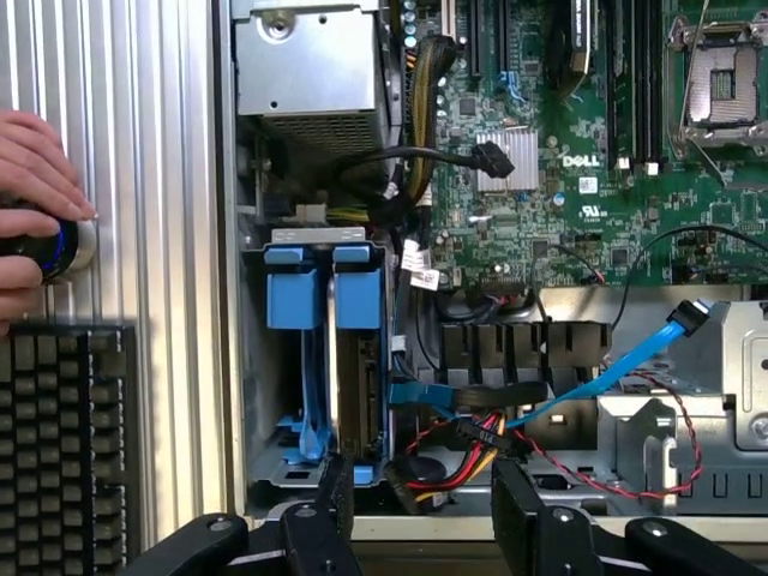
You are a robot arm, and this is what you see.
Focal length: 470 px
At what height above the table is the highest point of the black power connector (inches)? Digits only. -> 3.8
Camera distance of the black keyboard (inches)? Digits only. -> 14.2
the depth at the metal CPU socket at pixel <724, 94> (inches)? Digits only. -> 13.4
